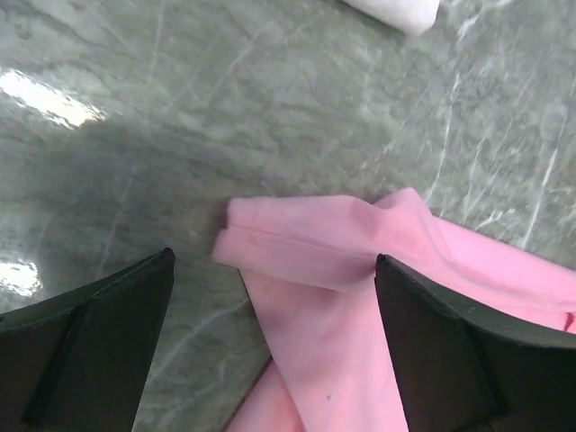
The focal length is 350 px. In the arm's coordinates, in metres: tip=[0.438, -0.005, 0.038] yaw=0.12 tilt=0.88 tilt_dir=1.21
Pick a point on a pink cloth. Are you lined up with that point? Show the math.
Pink cloth: pixel (304, 252)
Where the gripper would land if lowered straight down: (258, 253)
Offset right in the image ≈ 0.021 m
Offset up in the image ≈ -0.001 m
Image right, in the arm's axes = (cos(yaw), sin(yaw)) = (cos(0.12), sin(0.12)) = (0.993, 0.120)
Image up, in the arm's axes = (-sin(yaw), cos(yaw)) = (-0.120, 0.993)
Move = offset right × image right + offset up × image up = 0.021 × (0.993, 0.120) + (-0.001) × (-0.120, 0.993) = (0.021, 0.002) m
Goal = tip + move = (0.438, -0.005) + (0.021, 0.002) = (0.459, -0.003) m
Length of the move = √(0.021² + 0.002²) = 0.021 m
Lined up (within 0.02 m)? 0.021 ≥ 0.02, so no
